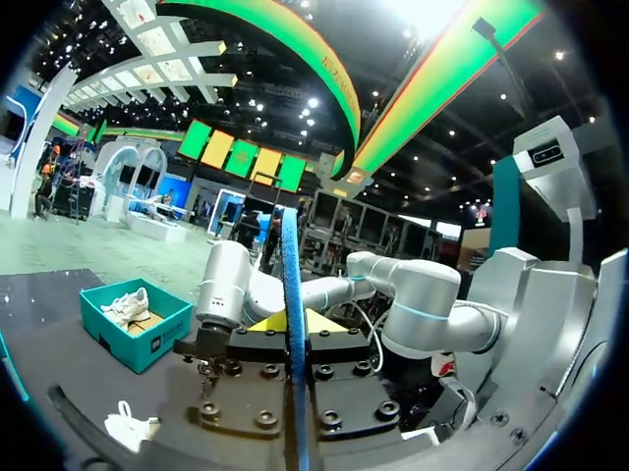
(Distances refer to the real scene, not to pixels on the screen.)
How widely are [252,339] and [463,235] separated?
786.5cm

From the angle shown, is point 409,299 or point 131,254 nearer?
point 409,299

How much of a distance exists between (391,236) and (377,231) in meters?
0.19

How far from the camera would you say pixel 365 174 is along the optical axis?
6.71 m

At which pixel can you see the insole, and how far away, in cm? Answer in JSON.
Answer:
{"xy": [293, 294], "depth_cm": 8.8}

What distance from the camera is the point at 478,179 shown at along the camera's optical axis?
4.98m

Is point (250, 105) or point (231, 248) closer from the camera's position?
point (231, 248)

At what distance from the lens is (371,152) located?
18.313ft

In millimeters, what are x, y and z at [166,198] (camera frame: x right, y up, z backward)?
(-4468, 1147, -5458)

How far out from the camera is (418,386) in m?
1.58

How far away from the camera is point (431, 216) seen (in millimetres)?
6645

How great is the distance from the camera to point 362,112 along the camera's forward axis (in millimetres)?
4831

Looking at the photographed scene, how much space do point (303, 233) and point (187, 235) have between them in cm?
517.5

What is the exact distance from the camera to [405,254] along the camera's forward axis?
2408 millimetres

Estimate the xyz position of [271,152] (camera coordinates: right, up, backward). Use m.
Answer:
(-1.214, 2.811, -6.664)

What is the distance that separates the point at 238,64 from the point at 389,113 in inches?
160.25

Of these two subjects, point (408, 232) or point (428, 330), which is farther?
point (408, 232)

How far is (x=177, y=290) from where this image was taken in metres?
2.65
